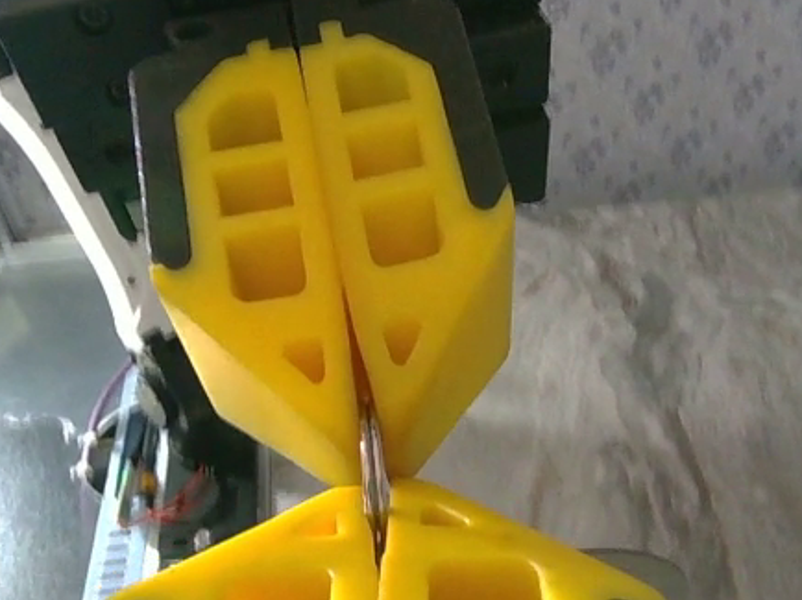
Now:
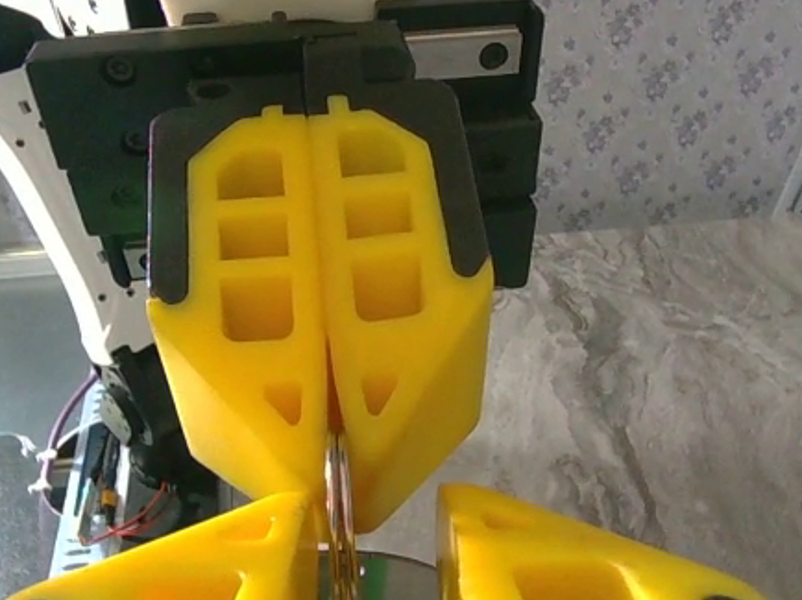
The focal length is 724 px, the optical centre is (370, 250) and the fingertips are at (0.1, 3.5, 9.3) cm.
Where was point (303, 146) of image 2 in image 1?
[297, 83]
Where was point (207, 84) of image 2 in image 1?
[186, 23]
